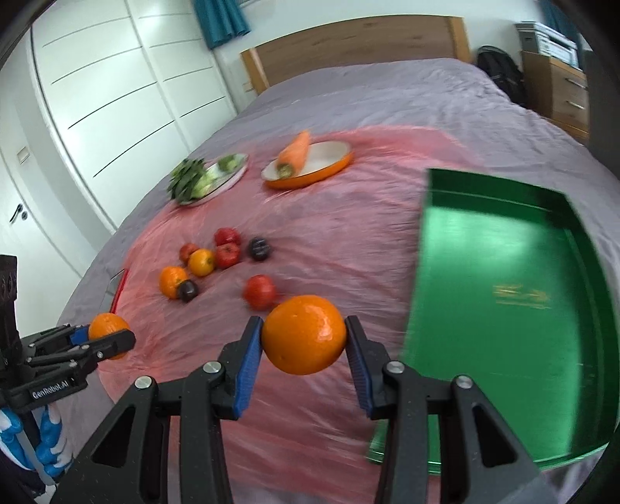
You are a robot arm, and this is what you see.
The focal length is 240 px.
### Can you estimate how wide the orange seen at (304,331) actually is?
The real-world width of the orange seen at (304,331) is close to 40 millimetres.

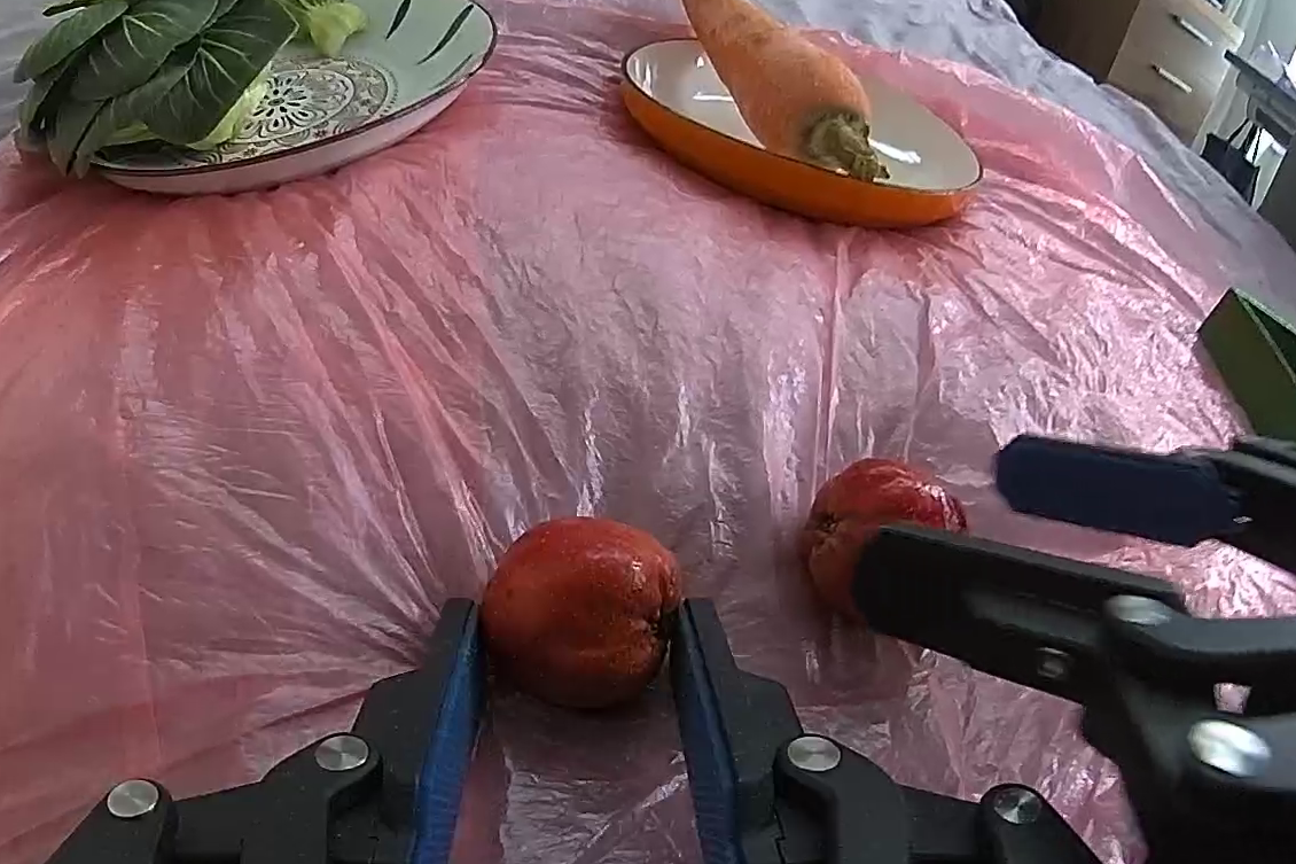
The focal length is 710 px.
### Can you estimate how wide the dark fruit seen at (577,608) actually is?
The real-world width of the dark fruit seen at (577,608) is close to 30 millimetres.

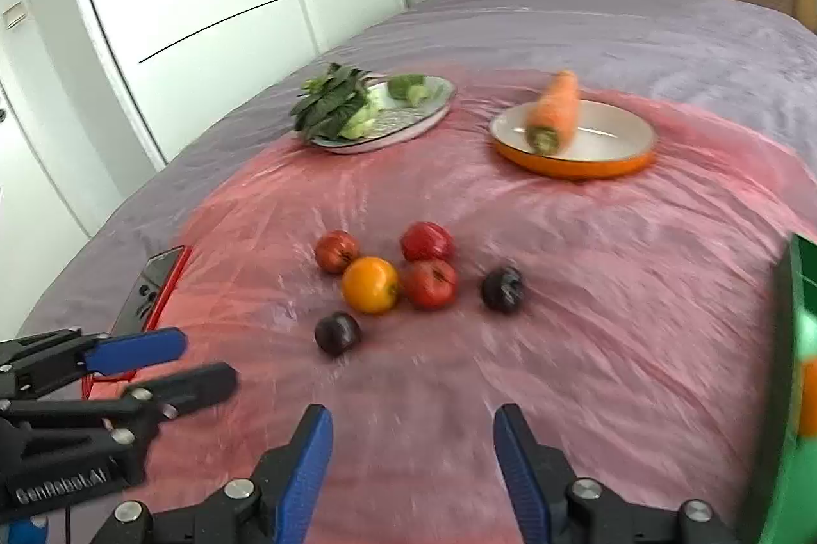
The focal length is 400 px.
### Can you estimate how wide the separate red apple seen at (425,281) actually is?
The real-world width of the separate red apple seen at (425,281) is close to 35 millimetres.

